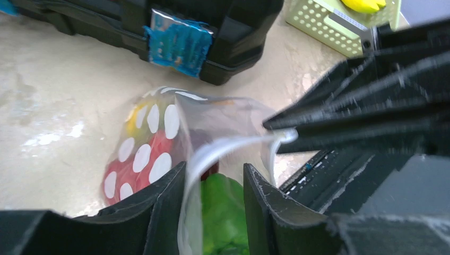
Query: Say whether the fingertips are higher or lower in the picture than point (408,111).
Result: Lower.
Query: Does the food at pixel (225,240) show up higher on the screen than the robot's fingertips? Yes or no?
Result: No.
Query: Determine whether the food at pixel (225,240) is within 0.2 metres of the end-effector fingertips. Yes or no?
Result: Yes.
